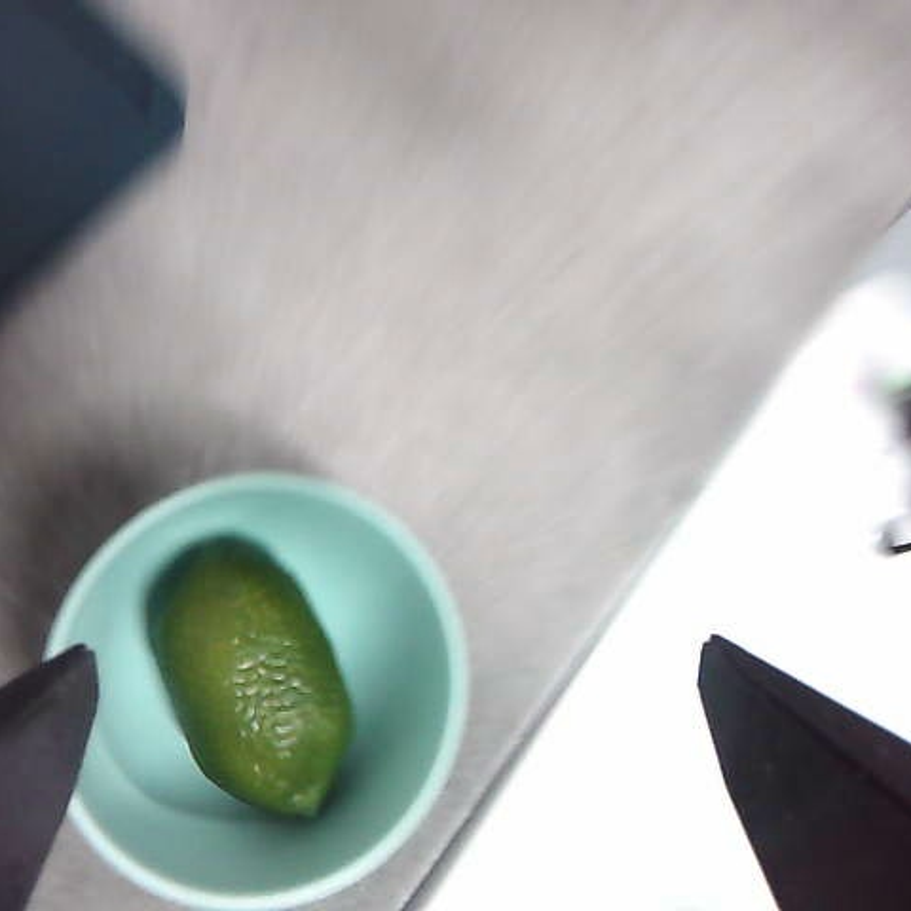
### As the gripper's camera sees it, which way, up or down, to aim at the avocado?
down

### Please report the distance between the fingertips and the bowl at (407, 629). (Unit: millimetres) Leave out the unit.
156

### For the next grasp on the avocado, shift left or shift right?
left

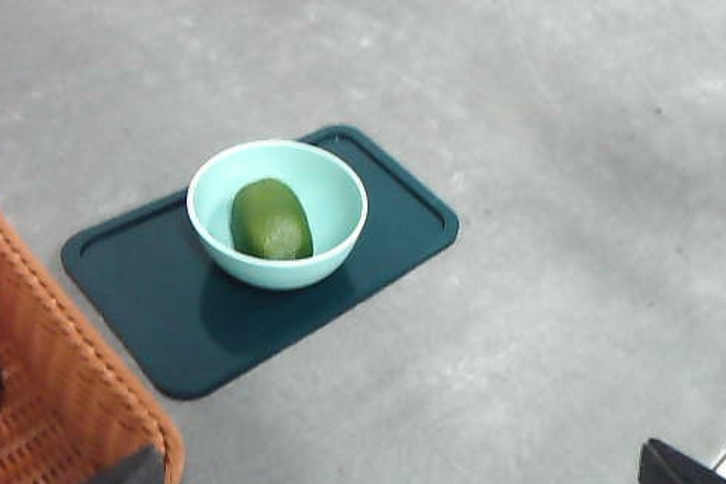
### Please report the distance between the fingertips and the light teal bowl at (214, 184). (Unit: millimetres) Leave out the unit.
408

### For the next grasp on the dark green avocado, shift left or shift right?
left

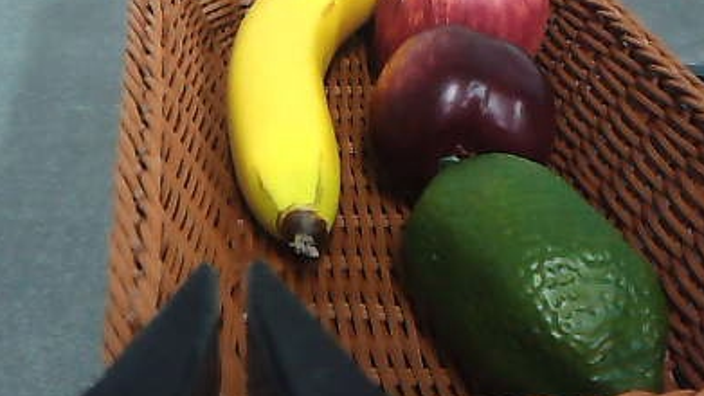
### Please report the distance between the fingertips and the dark purple fruit. (Unit: millimetres) Leave out the unit.
173

### For the next grasp on the banana, shift left or shift right?
right

